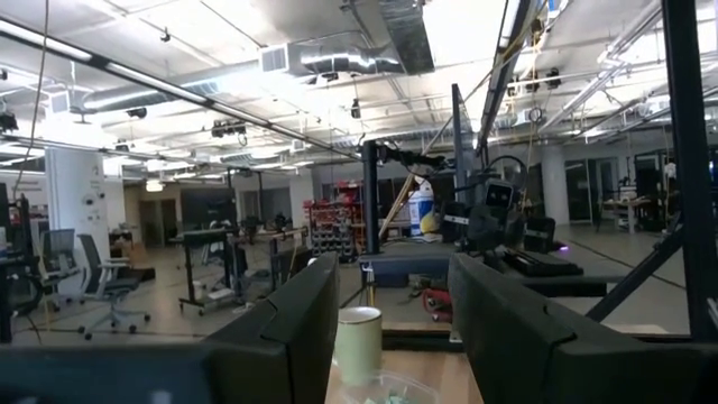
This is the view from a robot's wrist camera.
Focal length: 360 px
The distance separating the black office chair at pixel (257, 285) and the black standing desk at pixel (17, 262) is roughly 233.8 cm.
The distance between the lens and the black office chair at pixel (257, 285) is 467.0 cm.
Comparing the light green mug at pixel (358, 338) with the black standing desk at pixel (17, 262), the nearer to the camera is the light green mug.
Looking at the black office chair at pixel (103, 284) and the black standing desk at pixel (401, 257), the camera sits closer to the black standing desk.
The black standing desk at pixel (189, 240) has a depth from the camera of 428.5 cm.
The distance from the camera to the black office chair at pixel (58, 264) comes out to 397.1 cm.
